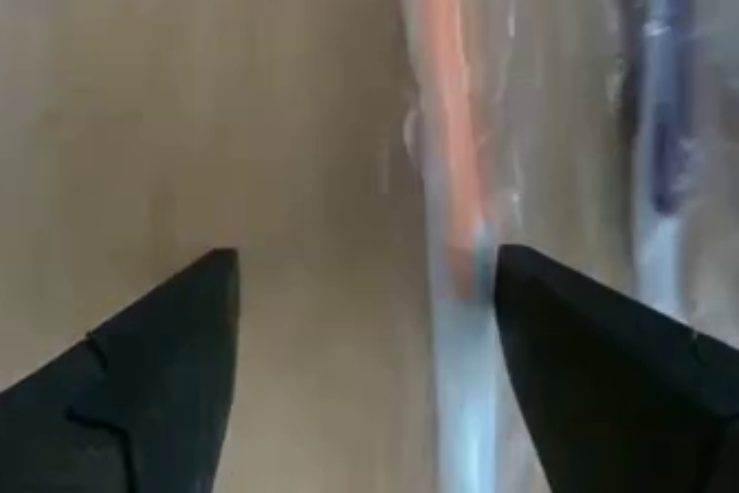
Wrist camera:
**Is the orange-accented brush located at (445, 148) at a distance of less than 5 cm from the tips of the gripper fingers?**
Yes

